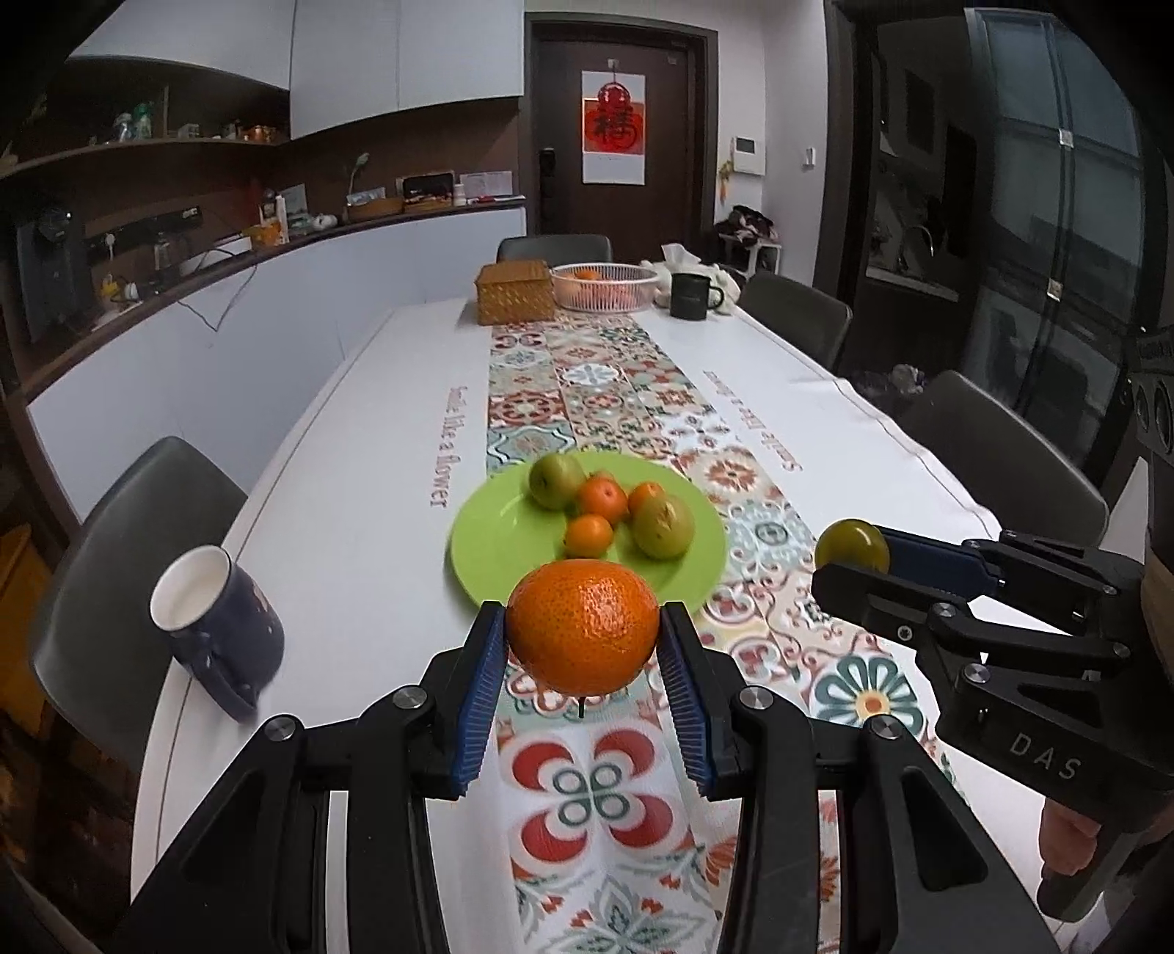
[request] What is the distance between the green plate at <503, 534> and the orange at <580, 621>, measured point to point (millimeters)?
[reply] Close to 272 mm.
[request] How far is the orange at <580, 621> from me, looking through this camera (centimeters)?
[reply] Around 10.3 cm.
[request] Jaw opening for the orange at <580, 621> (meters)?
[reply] I'd say 0.038 m.
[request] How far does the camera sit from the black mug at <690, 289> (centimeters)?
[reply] Maybe 85.5 cm.
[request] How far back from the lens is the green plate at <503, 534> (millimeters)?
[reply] 367 mm from the camera.
